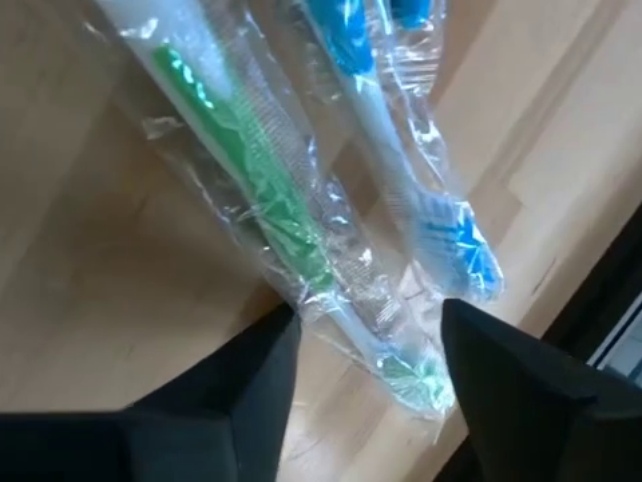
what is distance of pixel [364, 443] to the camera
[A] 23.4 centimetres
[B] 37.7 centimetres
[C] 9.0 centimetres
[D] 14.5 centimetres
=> D
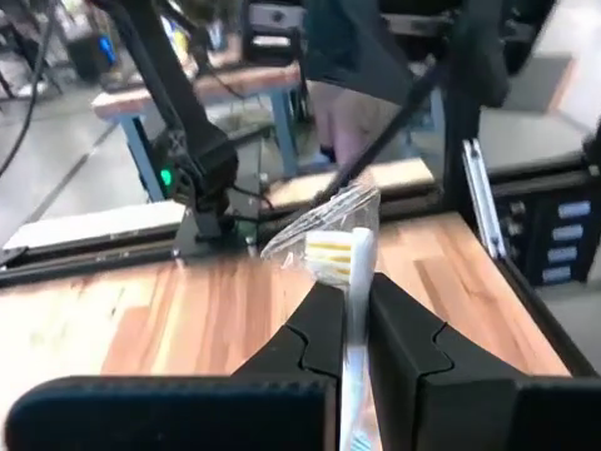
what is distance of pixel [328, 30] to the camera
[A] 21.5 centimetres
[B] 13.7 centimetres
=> A
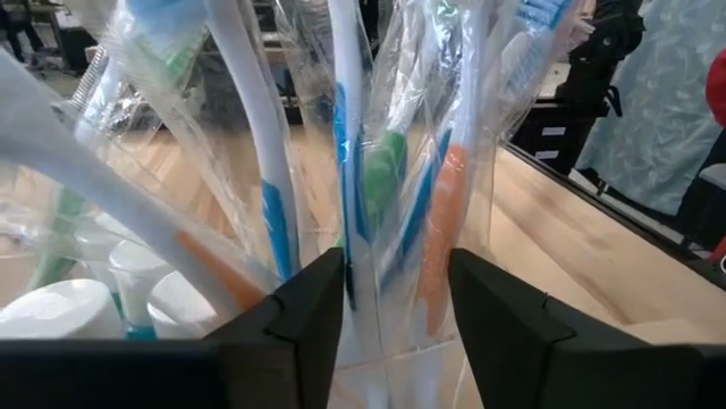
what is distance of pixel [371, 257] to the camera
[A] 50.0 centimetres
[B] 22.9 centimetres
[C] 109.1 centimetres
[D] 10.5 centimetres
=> D
